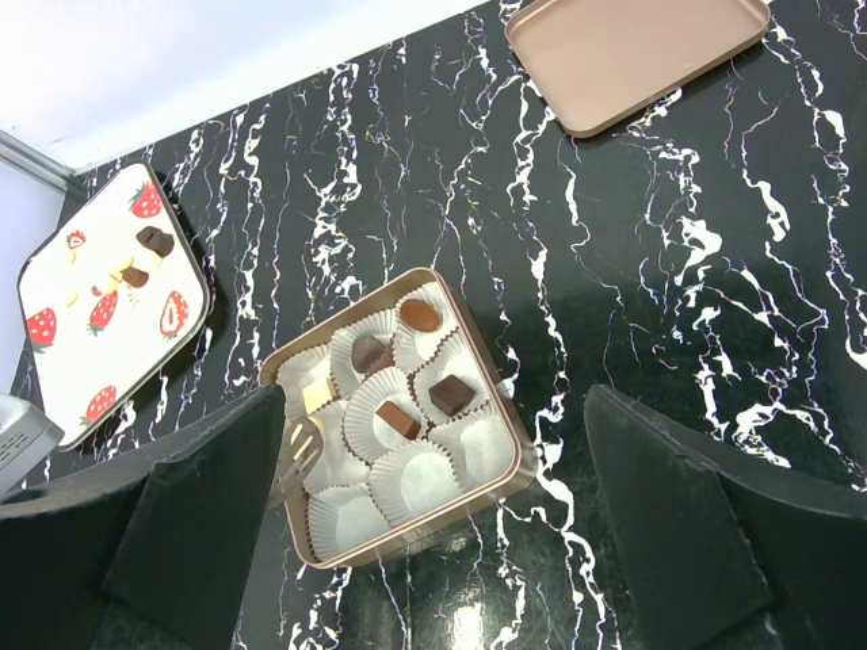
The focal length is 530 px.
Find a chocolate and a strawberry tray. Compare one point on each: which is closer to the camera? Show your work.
Chocolate: at (450, 393), depth ≈ 42.4 cm
Strawberry tray: at (113, 291), depth ≈ 67.5 cm
Depths: 42.4 < 67.5
Closer to the camera: chocolate
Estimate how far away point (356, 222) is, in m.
0.552
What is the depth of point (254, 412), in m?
0.127
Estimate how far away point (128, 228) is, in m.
0.709
